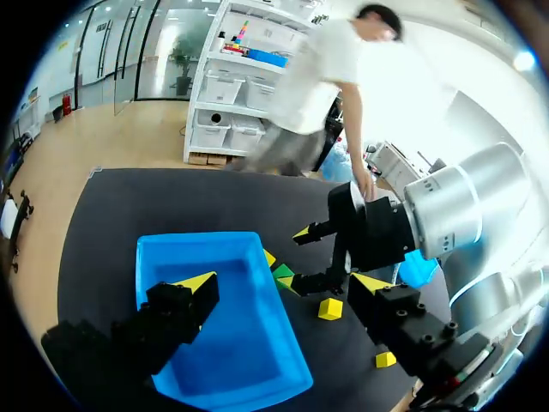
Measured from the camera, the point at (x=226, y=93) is 108.2 centimeters away.
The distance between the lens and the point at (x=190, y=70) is 181.8 centimeters.
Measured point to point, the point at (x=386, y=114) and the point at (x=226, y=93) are 247.8 centimeters apart.
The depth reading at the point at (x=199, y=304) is 7.6 centimeters.
